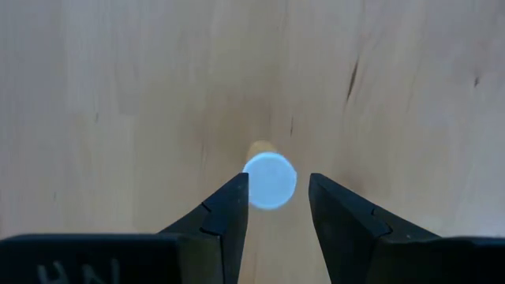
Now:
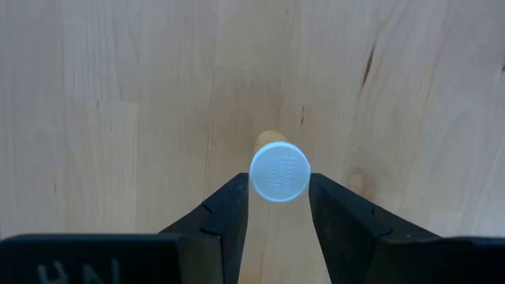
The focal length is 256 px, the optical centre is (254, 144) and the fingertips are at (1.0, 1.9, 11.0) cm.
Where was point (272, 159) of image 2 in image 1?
[260, 170]
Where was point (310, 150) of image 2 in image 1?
[299, 158]
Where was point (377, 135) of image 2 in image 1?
[362, 143]
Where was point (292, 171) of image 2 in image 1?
[280, 180]
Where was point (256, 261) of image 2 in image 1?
[249, 263]
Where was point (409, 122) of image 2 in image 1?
[392, 131]
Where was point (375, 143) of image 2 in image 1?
[360, 150]
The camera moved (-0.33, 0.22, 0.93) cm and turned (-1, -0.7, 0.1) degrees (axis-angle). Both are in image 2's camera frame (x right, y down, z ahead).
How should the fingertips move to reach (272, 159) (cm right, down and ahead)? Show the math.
Same point in image 1: (260, 170)
Lens distortion: small, but the parallax is too slight for a reliable depth
Estimated depth ≈ 10.2 cm
Right of the camera = (x − centre x) × depth / focal length = (272 − 254) × 10.2 / 256 = 0.7 cm
Down from the camera = (y − centre y) × depth / focal length = (159 − 144) × 10.2 / 256 = 0.6 cm
From the fingertips = (right, down, depth) − fingertips = (0.7, 0.6, 10.2) − (1.0, 1.9, 11.0) = (-0.3, -1.3, -0.8) cm
Between the fingers? maybe
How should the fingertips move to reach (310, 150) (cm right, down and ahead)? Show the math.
Same point in image 1: (299, 158)
Lens distortion: small
Without the rotation = (299, 158) rotated by (1, 0.7, -0.1) degrees = (302, 153)
Parallax in x = 302 − 310 = -8 px, too small to triangulate
Estimated depth ≈ 16.4 cm
Right of the camera = (x − centre x) × depth / focal length = (310 − 254) × 16.4 / 256 = 3.6 cm
Down from the camera = (y − centre y) × depth / focal length = (150 − 144) × 16.4 / 256 = 0.4 cm
From the fingertips = (right, down, depth) − fingertips = (3.6, 0.4, 16.4) − (1.0, 1.9, 11.0) = (2.6, -1.5, 5.4) cm
Between the fingers? no
